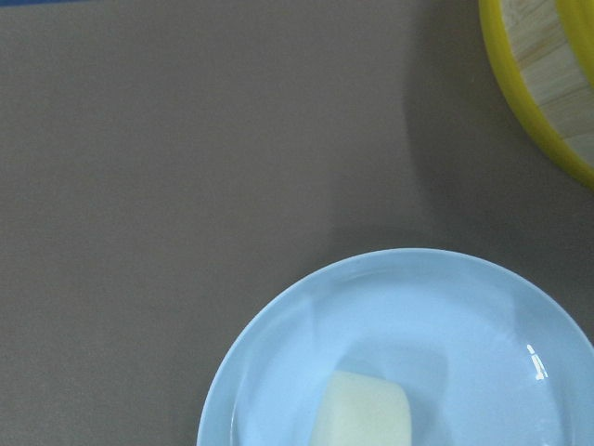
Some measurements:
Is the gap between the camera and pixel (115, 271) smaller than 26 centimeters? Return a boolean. True
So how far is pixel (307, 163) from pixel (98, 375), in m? ~0.142 meters
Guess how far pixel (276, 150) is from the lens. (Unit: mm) ~203 millimeters
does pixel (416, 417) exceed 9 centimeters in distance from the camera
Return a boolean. True
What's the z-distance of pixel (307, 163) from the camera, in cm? ~20.3 centimeters
